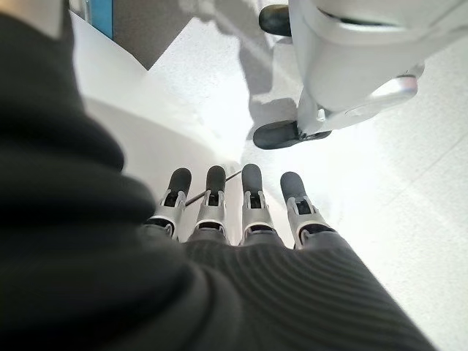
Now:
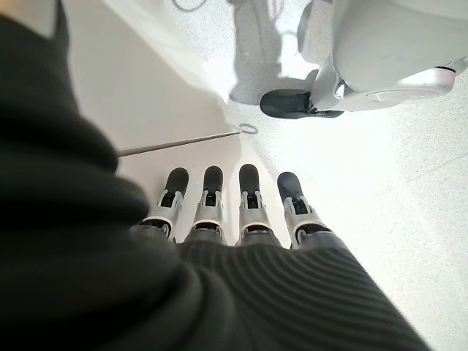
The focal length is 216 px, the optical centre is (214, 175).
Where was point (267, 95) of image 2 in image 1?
[257, 131]
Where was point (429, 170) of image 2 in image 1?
[428, 167]
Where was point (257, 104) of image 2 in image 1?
[251, 141]
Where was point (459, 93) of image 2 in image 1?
[430, 92]
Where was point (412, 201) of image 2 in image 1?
[423, 200]
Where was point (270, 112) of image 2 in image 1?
[265, 146]
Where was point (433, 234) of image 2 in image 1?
[454, 227]
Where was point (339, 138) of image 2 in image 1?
[334, 155]
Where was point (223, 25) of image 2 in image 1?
[205, 81]
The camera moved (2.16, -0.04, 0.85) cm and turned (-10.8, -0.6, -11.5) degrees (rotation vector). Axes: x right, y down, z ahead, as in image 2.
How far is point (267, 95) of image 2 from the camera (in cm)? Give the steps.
Same point in image 1: (257, 131)
Lens distortion: small
Without the rotation = (257, 131) rotated by (10.8, 0.6, 11.5) degrees = (274, 97)
Parallax in x = 274 - 267 = 7 px, too small to triangulate
Estimated depth ≈ 48.7 cm
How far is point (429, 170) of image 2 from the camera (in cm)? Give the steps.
Same point in image 1: (428, 167)
Lens distortion: small
Without the rotation = (428, 167) rotated by (10.8, 0.6, 11.5) degrees = (435, 170)
Parallax in x = 435 - 429 = 6 px, too small to triangulate
Estimated depth ≈ 45.6 cm
